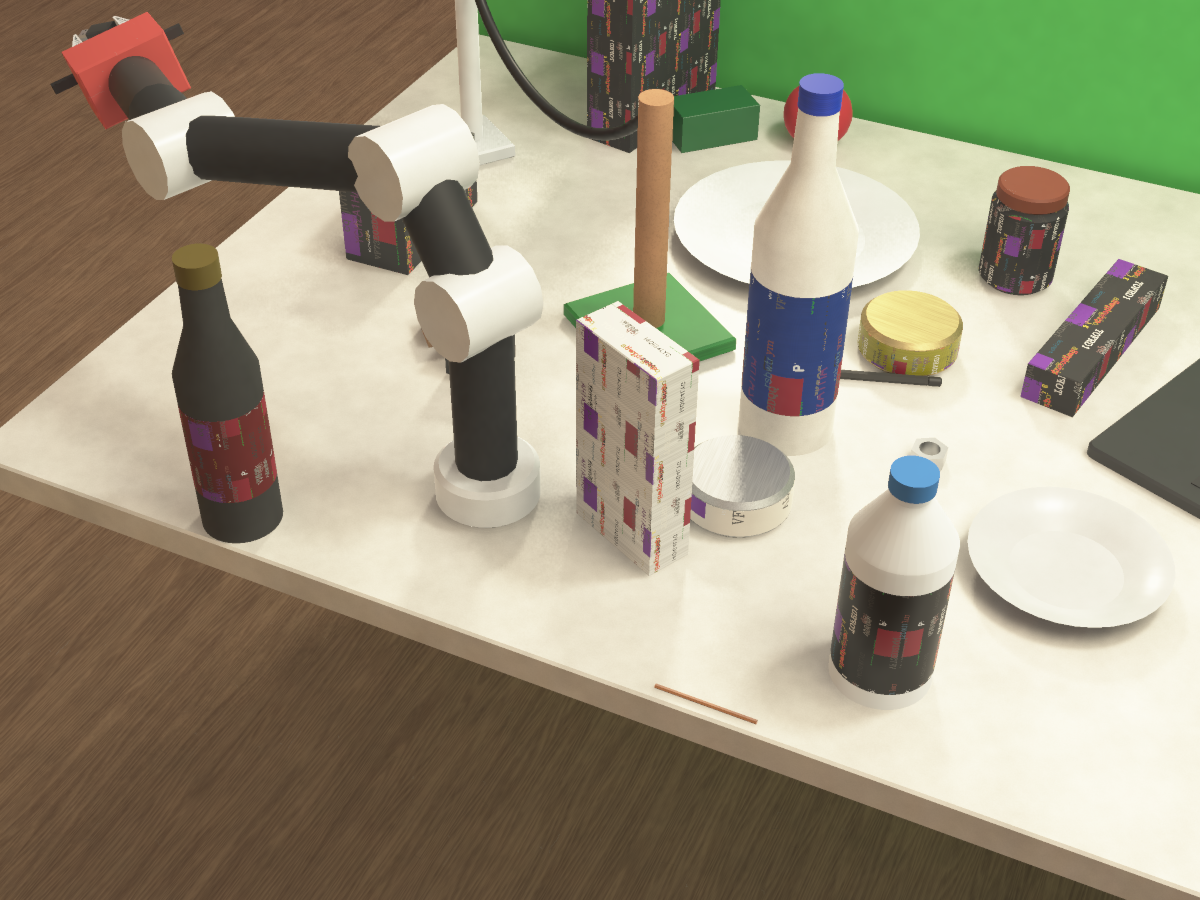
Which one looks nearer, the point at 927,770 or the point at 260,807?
the point at 927,770

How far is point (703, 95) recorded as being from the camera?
5.357 ft

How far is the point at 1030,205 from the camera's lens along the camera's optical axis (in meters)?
1.372

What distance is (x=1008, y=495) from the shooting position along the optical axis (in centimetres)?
119.8

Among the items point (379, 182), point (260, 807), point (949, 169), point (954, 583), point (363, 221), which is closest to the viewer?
point (379, 182)

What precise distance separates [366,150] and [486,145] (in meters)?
0.549

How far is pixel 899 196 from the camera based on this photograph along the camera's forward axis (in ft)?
5.010

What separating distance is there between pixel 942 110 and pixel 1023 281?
0.307 meters

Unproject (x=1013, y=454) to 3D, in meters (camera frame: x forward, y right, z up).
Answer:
(1.265, 0.326, -0.004)

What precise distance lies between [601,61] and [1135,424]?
0.634 meters

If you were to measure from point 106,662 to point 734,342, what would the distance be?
1.119 meters

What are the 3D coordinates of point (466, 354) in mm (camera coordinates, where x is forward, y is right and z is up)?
(1086, -90, 65)

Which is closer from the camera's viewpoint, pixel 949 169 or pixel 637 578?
pixel 637 578

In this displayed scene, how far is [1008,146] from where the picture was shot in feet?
5.386

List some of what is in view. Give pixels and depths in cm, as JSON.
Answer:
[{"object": "can", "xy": [910, 333], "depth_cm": 132.9}]

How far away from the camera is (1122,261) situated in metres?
1.412

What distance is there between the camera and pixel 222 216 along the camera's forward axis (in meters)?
2.932

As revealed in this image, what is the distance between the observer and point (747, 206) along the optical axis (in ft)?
5.046
